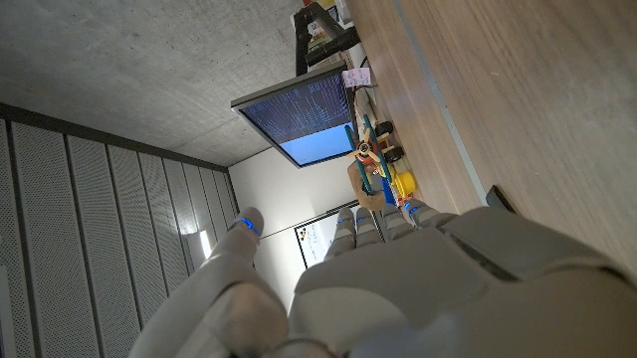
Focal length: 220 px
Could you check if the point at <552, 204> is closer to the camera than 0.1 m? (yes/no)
no
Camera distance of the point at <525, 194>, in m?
around 0.199 m
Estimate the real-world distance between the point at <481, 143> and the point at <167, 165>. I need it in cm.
around 210.6 cm
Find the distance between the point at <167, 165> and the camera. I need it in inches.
around 70.7 in
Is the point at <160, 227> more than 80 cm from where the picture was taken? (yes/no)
yes
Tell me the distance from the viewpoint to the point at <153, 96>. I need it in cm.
around 129.6 cm
